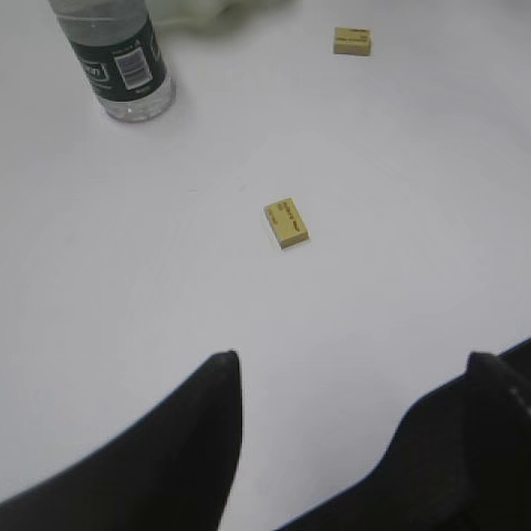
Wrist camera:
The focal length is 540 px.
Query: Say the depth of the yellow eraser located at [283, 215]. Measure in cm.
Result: 38.5
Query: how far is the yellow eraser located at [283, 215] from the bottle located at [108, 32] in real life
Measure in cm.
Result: 16.9
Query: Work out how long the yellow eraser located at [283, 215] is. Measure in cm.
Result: 3.3
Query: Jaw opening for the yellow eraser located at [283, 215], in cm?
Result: 2.1
